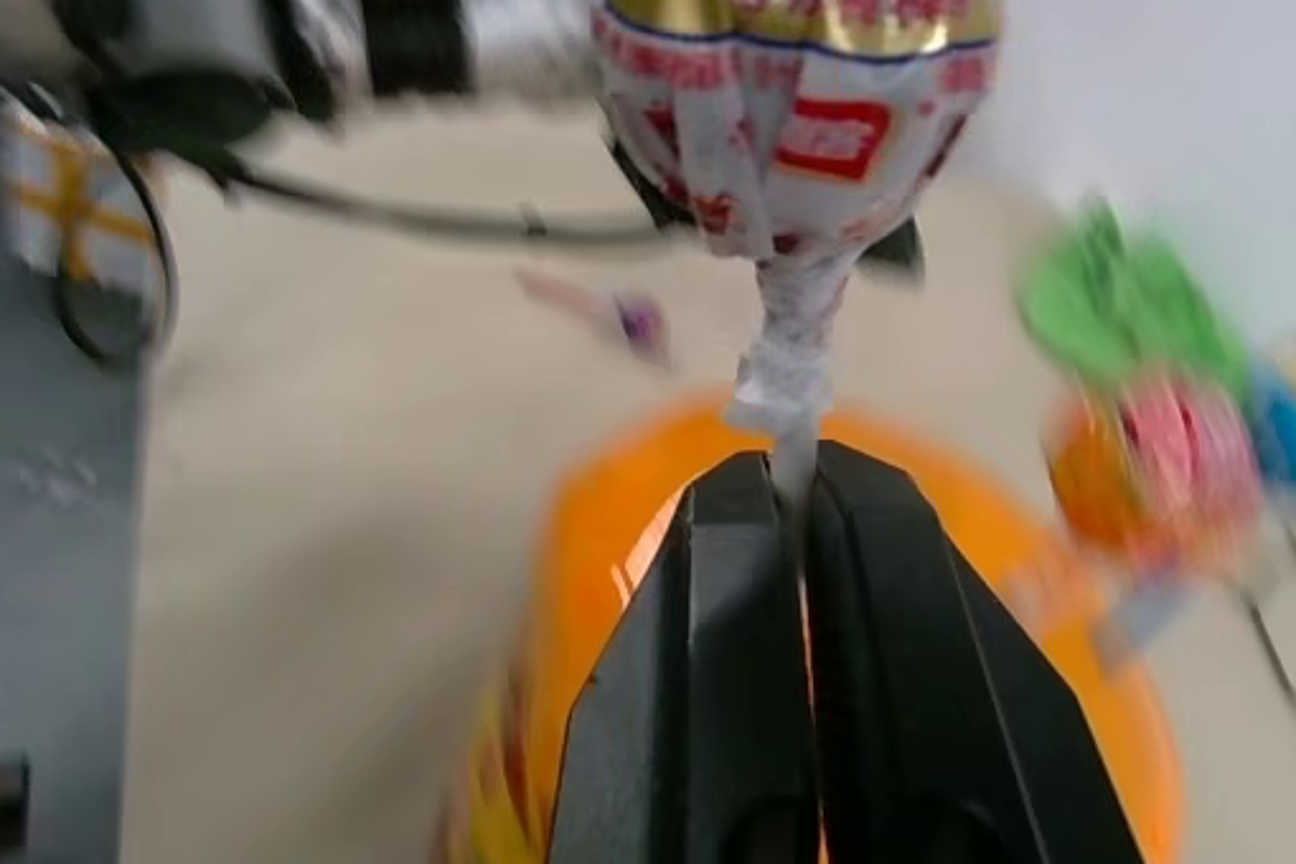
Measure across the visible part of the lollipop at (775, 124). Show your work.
True size ≈ 3.2 cm
Opposite edges: (599, 44), (920, 191)
Size in pixels = √((920 - 599)² + (191 - 44)²) = 353 px
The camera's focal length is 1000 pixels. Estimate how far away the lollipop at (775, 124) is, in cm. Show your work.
Depth = focal length · true size / size in pixels = 1000 · 3.2 / 353 = 9.1 cm
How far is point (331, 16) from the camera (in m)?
0.318
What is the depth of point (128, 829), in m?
0.319
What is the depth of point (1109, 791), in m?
0.061
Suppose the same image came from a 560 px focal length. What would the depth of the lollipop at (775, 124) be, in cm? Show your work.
Depth = focal length · true size / size in pixels = 560 · 3.2 / 353 = 5.1 cm
